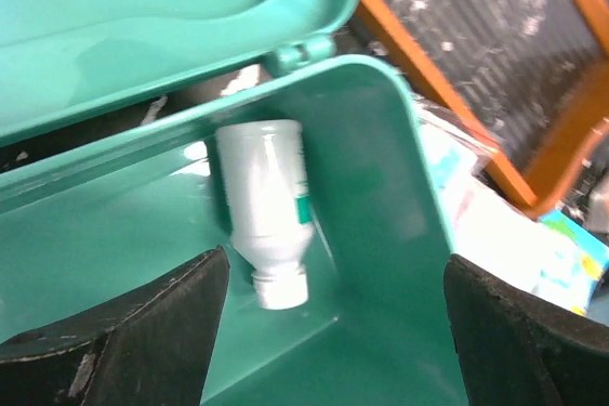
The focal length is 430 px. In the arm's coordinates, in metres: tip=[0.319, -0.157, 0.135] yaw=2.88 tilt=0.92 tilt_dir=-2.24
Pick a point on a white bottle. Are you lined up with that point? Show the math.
White bottle: pixel (261, 153)
Going straight down, the gripper lands at: (267, 239)
Gap right in the image ≈ -0.004 m
Gap up in the image ≈ 0.043 m
Image right, in the arm's axes = (cos(yaw), sin(yaw)) = (cos(2.88), sin(2.88)) = (-0.966, 0.259)
Image up, in the arm's axes = (-sin(yaw), cos(yaw)) = (-0.259, -0.966)
Move = gap right * image right + gap up * image up = -0.004 * (-0.966, 0.259) + 0.043 * (-0.259, -0.966) = (-0.007, -0.043) m
Goal = tip + move = (0.319, -0.157) + (-0.007, -0.043) = (0.312, -0.200) m
Length of the move = sqrt((-0.007)^2 + (-0.043)^2) = 0.044 m
Lined up (within 0.02 m)? 0.044 >= 0.02, so no
